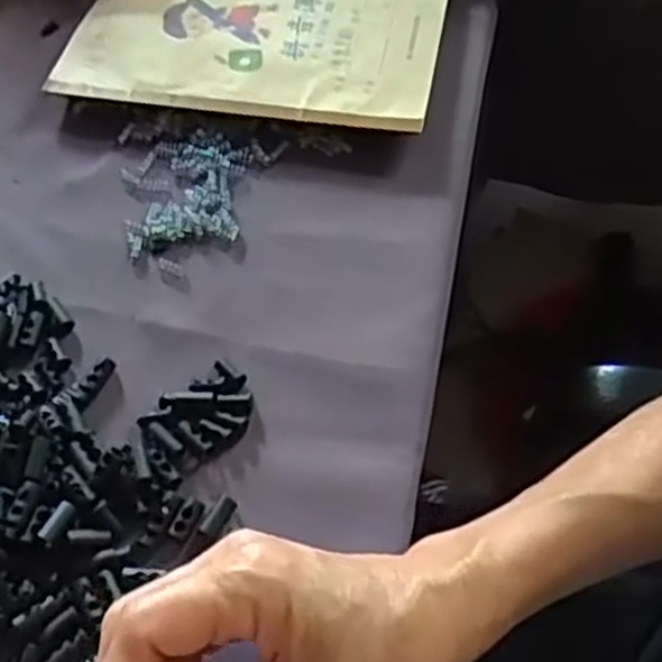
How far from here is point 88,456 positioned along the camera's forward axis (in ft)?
1.227

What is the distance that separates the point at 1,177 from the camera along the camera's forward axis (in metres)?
0.467

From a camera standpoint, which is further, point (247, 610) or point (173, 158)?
point (173, 158)

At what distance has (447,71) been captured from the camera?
486 mm

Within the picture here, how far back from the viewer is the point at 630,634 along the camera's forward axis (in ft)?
1.413

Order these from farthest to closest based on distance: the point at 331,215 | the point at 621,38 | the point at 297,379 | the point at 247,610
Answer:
the point at 621,38, the point at 331,215, the point at 297,379, the point at 247,610

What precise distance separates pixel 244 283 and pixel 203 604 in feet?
0.634

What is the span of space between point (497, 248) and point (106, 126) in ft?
1.545

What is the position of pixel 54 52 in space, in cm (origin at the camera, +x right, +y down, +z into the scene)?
(-16.5, -16.6, 51.3)

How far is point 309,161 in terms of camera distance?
46.4 cm

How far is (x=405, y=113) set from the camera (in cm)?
45.6

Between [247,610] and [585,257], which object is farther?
[585,257]

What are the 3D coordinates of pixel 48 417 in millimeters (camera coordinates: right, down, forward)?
(-124, 38, 379)

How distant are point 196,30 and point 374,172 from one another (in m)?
0.140

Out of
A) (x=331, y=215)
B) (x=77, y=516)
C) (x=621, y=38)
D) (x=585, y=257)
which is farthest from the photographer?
(x=585, y=257)

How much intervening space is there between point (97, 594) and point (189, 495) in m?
0.055

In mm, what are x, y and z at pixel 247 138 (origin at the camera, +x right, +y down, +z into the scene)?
(-45, -103, 465)

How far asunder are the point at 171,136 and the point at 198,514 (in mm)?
216

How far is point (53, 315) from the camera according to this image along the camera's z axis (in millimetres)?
411

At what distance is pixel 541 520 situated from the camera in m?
0.315

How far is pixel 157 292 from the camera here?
0.424m

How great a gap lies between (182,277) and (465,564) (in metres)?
0.205

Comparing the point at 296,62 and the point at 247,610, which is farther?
the point at 296,62
